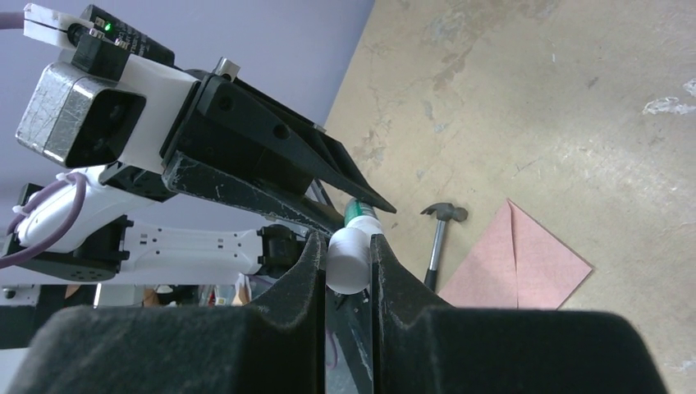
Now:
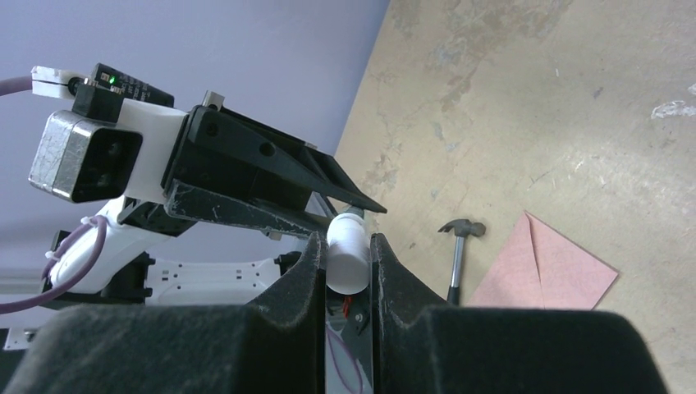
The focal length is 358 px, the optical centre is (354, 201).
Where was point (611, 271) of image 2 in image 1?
[585, 265]
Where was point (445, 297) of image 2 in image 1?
[424, 281]
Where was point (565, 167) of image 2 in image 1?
[552, 157]
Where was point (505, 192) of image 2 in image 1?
[490, 178]
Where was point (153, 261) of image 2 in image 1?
[132, 223]
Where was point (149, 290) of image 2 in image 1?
[126, 254]
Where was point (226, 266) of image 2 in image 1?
[208, 234]
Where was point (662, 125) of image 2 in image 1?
[653, 122]
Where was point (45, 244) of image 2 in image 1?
[19, 202]
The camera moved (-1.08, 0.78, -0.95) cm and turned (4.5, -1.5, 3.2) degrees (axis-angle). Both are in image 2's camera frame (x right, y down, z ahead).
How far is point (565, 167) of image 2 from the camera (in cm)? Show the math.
Match in image 1: (552, 157)
Lens distortion: small
Corrected for the turn = (552, 157) rotated by (-4.5, 1.5, -3.2) degrees = (561, 174)
Parallax in y = 174 - 167 = 7 px, too small to triangulate
Estimated depth ≈ 35.8 cm
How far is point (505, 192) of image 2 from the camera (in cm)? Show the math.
Match in image 1: (490, 178)
Lens distortion: small
Corrected for the turn = (490, 178) rotated by (-4.5, 1.5, -3.2) degrees = (500, 198)
Parallax in y = 198 - 192 = 6 px, too small to triangulate
Estimated depth ≈ 41.6 cm
